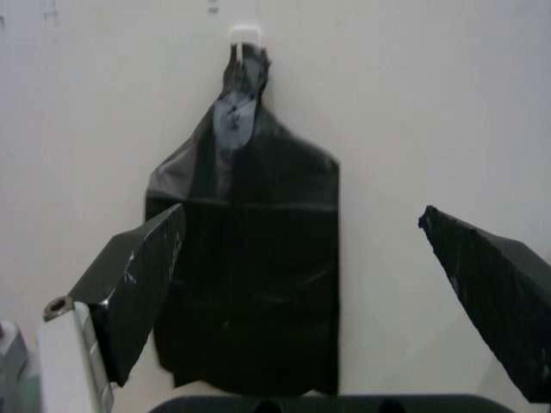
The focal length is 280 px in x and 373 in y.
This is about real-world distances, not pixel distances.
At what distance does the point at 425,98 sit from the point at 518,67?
123 millimetres

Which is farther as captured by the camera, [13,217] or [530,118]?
[13,217]

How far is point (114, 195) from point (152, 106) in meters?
0.14

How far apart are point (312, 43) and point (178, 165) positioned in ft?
0.81

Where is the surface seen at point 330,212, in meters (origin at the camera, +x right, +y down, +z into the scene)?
(0.080, 0.003, 0.392)

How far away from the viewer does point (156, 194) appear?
0.44 m

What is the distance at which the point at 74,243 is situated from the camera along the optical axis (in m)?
0.53

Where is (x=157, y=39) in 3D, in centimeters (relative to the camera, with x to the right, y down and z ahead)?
(-18.6, -20.6, 44.9)

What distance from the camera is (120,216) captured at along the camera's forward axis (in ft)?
1.67

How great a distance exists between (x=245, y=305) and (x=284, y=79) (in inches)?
10.57

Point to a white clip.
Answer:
[243, 35]

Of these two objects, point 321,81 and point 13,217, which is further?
point 13,217

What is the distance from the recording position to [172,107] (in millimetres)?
464

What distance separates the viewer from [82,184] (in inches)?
19.95

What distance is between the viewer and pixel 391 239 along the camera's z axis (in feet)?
1.47

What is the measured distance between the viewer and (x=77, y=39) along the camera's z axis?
18.32 inches

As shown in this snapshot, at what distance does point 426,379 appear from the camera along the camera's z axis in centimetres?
48.0
